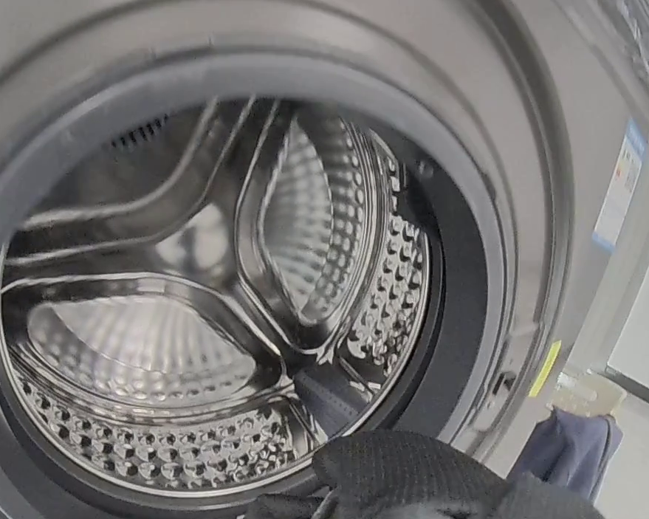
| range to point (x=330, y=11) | 14.1 centimetres |
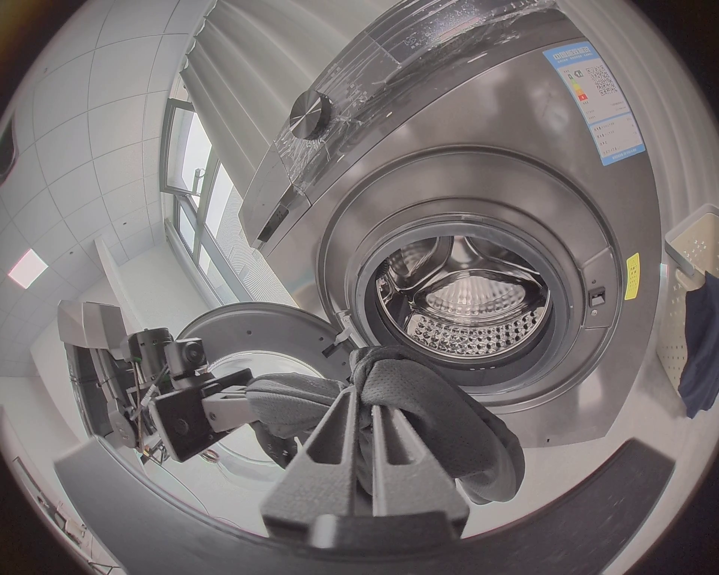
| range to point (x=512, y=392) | 25.5 centimetres |
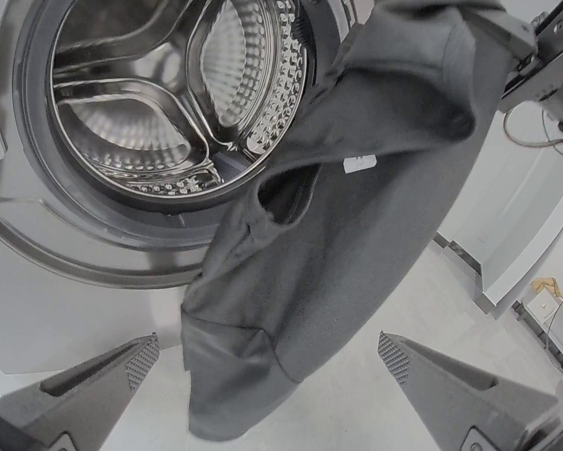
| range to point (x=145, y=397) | 32.1 centimetres |
